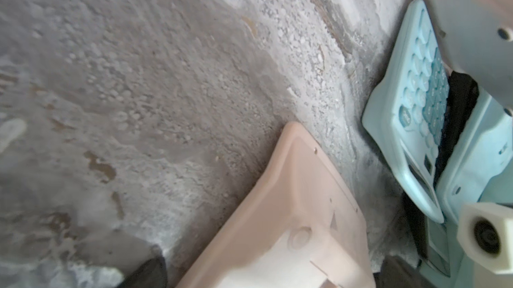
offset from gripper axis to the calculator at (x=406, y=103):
right 9 centimeters, then up 3 centimeters
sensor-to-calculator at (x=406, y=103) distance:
16 centimeters
